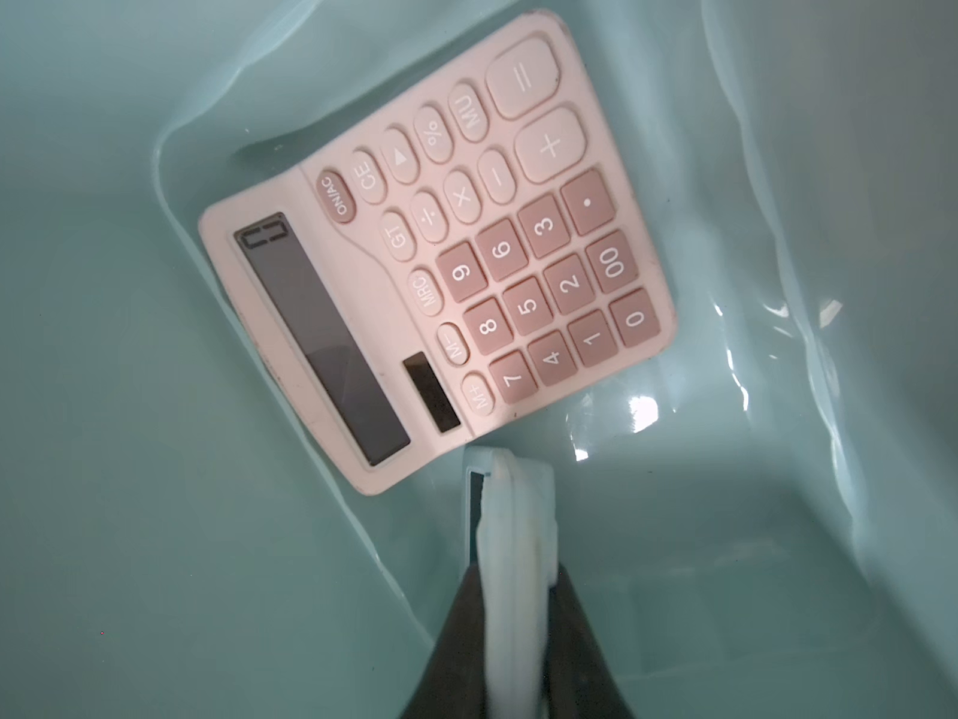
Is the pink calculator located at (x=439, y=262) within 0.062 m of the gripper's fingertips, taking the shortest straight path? no
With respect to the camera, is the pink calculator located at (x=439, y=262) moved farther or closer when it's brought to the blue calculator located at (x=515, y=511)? closer
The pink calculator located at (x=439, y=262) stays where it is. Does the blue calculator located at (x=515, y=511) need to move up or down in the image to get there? up
